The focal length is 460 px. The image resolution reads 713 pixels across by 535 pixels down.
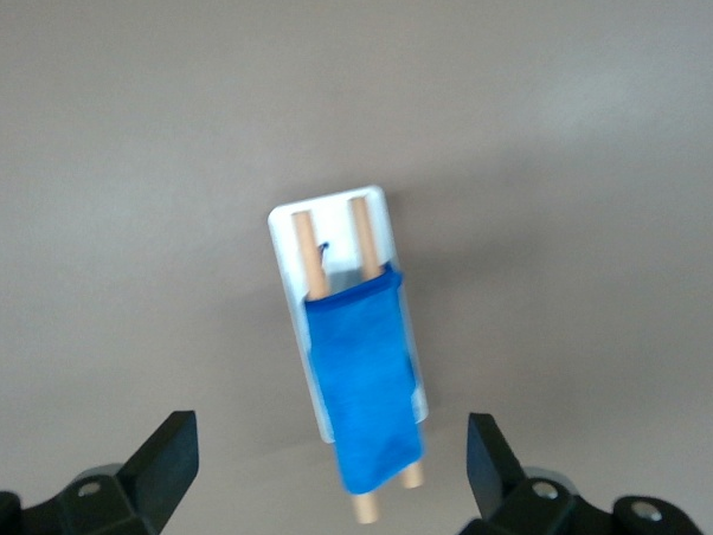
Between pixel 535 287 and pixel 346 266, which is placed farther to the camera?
pixel 535 287

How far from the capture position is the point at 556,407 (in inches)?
18.60

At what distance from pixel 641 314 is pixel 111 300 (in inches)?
20.42

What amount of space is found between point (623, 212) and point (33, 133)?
547 mm

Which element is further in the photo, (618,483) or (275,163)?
(618,483)

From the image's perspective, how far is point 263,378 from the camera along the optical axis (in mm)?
443

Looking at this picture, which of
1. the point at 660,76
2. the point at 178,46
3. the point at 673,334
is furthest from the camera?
the point at 673,334

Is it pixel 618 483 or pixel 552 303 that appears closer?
pixel 552 303

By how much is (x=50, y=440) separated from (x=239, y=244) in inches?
10.30

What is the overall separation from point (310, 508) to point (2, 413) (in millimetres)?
306

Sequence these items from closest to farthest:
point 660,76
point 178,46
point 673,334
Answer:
point 178,46, point 660,76, point 673,334

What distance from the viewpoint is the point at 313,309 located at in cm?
30.4

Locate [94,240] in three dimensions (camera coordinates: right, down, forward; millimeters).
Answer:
(-235, -24, 412)

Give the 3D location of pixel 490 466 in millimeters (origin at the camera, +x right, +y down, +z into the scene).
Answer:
(36, 53, 120)

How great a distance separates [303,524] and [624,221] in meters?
0.45

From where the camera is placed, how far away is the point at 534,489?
10.4cm

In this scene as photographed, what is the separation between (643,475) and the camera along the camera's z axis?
493 millimetres

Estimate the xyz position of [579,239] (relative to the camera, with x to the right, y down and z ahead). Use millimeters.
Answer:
(220, -27, 447)

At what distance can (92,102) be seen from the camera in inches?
15.55

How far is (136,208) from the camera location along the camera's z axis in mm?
411

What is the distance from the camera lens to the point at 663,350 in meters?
0.47

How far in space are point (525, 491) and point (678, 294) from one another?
46.4cm

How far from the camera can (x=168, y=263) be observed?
420 mm
